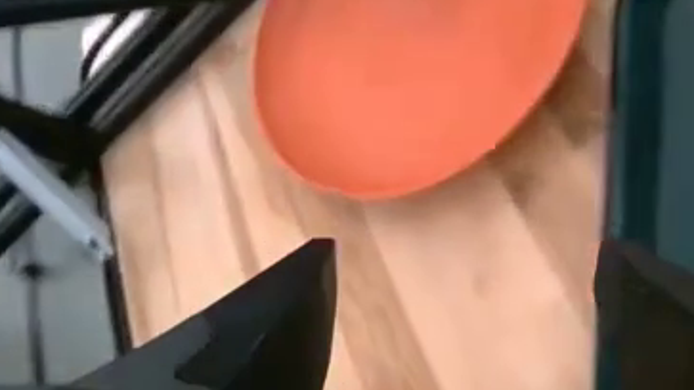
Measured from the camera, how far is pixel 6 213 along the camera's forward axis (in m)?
0.673

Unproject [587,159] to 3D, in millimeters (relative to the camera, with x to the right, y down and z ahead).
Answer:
(127, -19, 312)

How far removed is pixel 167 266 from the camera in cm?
51.4

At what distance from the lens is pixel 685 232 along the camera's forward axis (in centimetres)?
27.4

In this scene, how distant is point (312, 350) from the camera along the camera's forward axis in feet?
0.292

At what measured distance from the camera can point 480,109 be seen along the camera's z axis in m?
0.359

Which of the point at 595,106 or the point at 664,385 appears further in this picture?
the point at 595,106

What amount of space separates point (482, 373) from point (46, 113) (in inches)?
17.84

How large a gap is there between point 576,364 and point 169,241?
1.131 ft

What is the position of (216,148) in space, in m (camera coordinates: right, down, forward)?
(-0.105, -0.039, 0.514)

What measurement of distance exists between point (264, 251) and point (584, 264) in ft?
0.755

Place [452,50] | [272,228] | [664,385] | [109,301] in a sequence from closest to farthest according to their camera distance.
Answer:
1. [664,385]
2. [452,50]
3. [272,228]
4. [109,301]

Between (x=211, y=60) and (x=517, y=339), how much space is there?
1.215 feet

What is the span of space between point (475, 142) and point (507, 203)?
0.130ft

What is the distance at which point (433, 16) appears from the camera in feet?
1.315

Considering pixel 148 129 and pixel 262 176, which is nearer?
pixel 262 176

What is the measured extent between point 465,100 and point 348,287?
0.452ft

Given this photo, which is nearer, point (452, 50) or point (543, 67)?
point (543, 67)

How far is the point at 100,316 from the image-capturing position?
55.1cm

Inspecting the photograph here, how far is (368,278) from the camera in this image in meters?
0.386

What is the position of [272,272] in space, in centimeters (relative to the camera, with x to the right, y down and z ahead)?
(-1.0, 1.1, 9.1)

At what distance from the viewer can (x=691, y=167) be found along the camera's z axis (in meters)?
0.278

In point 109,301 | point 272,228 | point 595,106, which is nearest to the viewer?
point 595,106
